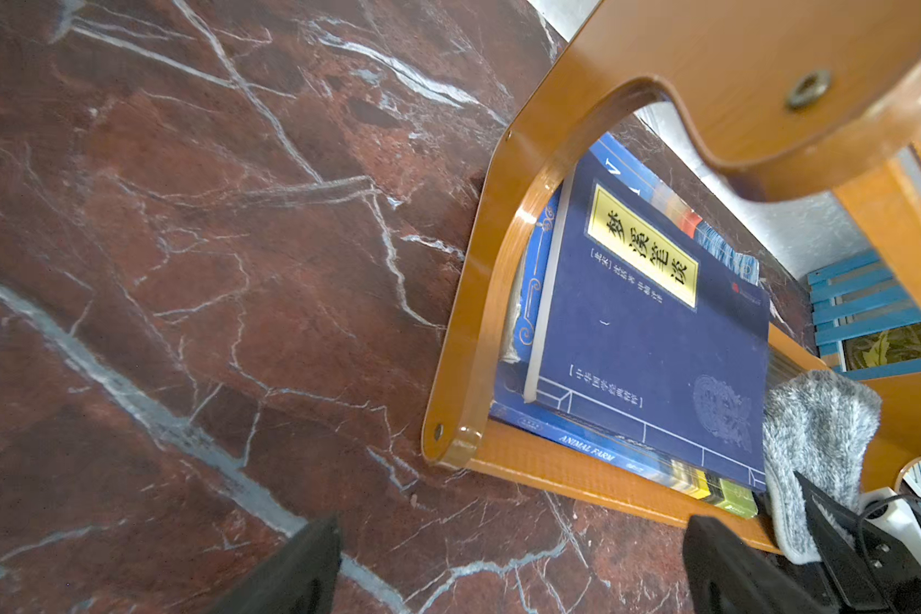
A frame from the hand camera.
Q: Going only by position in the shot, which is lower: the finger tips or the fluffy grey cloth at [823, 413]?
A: the finger tips
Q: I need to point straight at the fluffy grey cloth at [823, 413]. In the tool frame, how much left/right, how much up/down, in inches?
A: right by 9.3 inches, down by 3.6 inches
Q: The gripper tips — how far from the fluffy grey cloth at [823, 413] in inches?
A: approx 11.7 inches
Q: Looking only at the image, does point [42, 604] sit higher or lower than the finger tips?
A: lower
